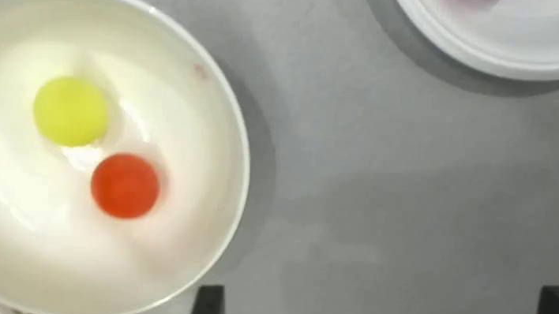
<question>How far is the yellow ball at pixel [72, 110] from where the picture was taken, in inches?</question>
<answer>12.7 in</answer>
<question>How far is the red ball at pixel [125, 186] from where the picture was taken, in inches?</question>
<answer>13.4 in</answer>
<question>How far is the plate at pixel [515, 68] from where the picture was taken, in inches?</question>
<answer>13.6 in</answer>
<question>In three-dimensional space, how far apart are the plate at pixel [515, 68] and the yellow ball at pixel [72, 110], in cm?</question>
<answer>25.9 cm</answer>
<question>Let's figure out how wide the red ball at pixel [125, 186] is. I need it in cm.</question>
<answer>4.0 cm</answer>
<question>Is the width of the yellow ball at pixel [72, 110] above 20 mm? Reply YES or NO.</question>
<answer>YES</answer>
